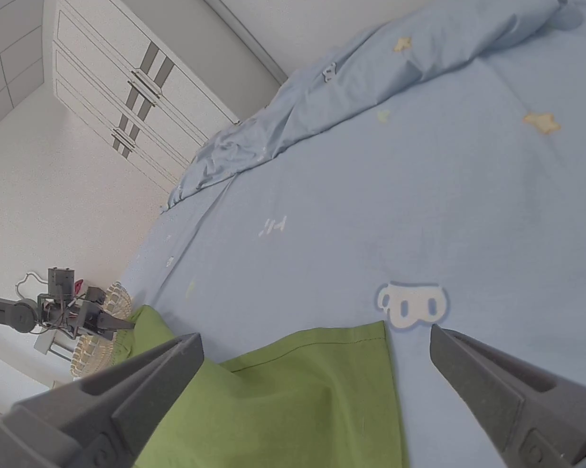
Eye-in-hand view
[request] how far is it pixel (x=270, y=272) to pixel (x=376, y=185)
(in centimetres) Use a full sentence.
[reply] Taking depth into account, pixel (x=270, y=272) and pixel (x=376, y=185) are 15.5 cm apart.
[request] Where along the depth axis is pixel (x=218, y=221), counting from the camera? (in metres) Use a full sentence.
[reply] Looking through the camera, pixel (x=218, y=221) is about 0.519 m away.
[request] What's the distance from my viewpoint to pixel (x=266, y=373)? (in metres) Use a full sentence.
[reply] Relative to the camera, pixel (x=266, y=373) sits at a depth of 0.182 m.
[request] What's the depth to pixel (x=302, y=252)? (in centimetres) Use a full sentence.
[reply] From the viewpoint of this photo, pixel (x=302, y=252) is 26.7 cm away.
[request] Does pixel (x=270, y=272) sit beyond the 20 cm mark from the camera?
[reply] Yes.
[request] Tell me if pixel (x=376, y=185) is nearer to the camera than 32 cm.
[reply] Yes.
